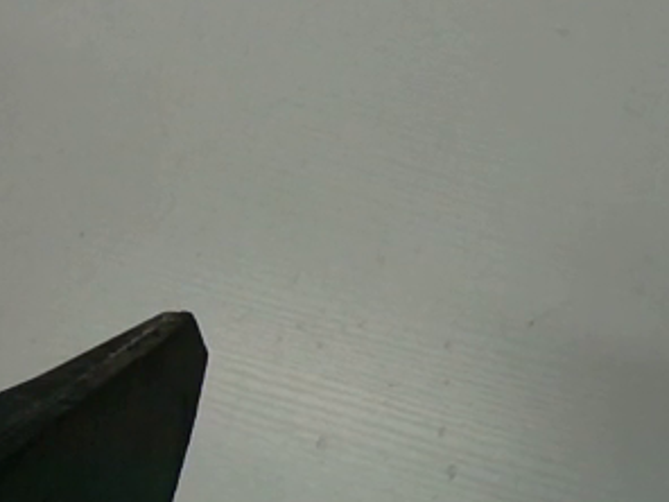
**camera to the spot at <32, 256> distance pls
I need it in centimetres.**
Its depth is about 40.8 cm.

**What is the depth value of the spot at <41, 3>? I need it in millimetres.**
455 mm or so.

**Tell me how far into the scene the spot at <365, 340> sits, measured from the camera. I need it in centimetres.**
The camera is 37.0 cm from the spot at <365, 340>.

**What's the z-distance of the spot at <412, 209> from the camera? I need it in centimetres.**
The depth is 38.6 cm.

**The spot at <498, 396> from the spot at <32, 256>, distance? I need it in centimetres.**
They're about 21.0 cm apart.

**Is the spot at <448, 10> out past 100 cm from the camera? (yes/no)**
no

